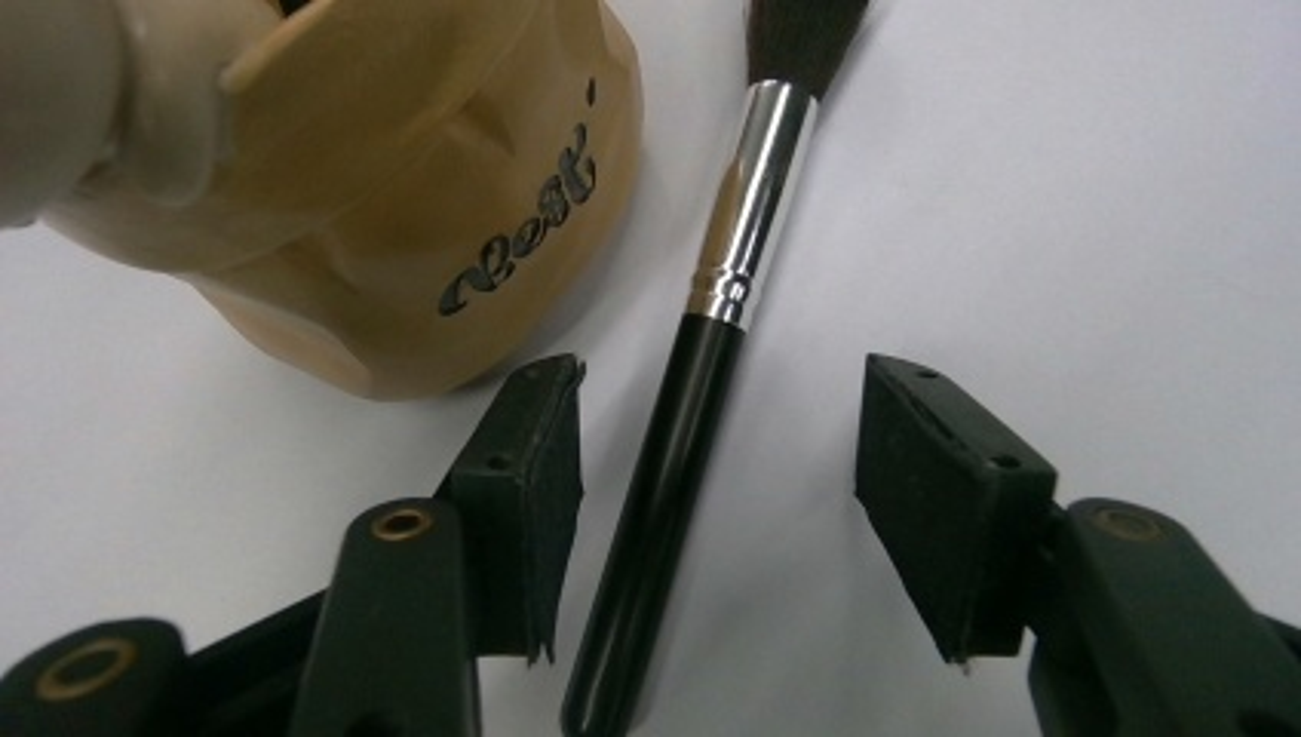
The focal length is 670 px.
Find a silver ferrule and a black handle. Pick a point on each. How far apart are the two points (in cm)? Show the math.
Silver ferrule: at (762, 176), depth ≈ 11.9 cm
Black handle: at (624, 618), depth ≈ 10.8 cm
Gap in the image plane ≈ 7.9 cm
Depth gap = 11.9 - 10.8 = 1.1 cm
Straight-line distance = √(gap in the image plane² + depth gap²) = √(7.9² + 1.1²) = 8.0 cm
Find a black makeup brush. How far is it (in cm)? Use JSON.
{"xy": [802, 32], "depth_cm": 11.9}
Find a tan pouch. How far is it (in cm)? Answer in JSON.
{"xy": [391, 231], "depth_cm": 7.9}
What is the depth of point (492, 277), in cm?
9.9
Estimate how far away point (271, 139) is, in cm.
6.0
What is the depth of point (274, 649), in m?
0.062
